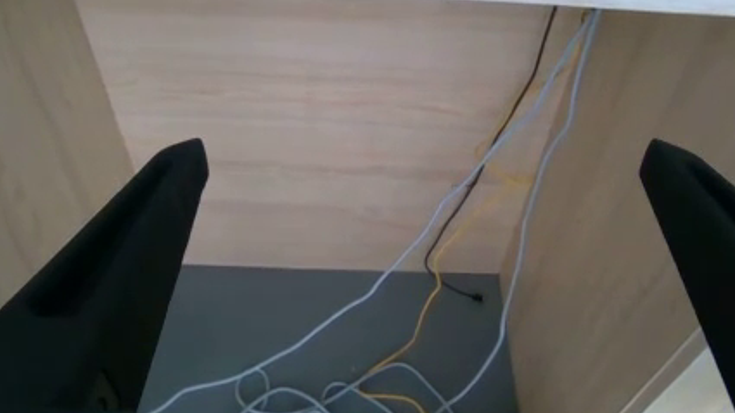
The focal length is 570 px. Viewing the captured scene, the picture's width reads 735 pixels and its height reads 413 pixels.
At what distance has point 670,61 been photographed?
24.46 inches

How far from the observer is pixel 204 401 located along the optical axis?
1118 millimetres

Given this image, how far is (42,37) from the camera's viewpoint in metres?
0.76

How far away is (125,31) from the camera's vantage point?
0.87 metres

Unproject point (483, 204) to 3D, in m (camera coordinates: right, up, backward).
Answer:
(0.231, 0.002, -1.127)

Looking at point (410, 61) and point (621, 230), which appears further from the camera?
point (410, 61)

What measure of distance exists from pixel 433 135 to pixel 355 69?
0.624 ft

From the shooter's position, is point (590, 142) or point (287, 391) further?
point (287, 391)

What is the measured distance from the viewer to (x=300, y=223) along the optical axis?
47.01 inches

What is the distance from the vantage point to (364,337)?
1.19 metres

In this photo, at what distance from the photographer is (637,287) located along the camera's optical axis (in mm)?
690

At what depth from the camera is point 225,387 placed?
113.4 cm

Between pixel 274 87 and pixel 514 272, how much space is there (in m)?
0.61

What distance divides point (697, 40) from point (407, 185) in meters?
0.60

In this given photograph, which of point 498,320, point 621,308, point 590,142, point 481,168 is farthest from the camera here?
point 498,320

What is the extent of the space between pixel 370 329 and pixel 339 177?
34.0cm

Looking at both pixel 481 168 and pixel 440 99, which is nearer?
pixel 440 99

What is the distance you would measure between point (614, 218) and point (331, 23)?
0.49 meters

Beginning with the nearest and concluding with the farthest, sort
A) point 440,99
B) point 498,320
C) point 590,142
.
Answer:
point 590,142
point 440,99
point 498,320

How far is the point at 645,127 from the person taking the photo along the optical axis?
2.199ft

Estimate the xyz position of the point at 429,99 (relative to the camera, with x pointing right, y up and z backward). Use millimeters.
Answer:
(105, 178, -942)

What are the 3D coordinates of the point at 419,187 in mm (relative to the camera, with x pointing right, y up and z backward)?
(101, 36, -1101)

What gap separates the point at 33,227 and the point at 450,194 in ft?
2.30
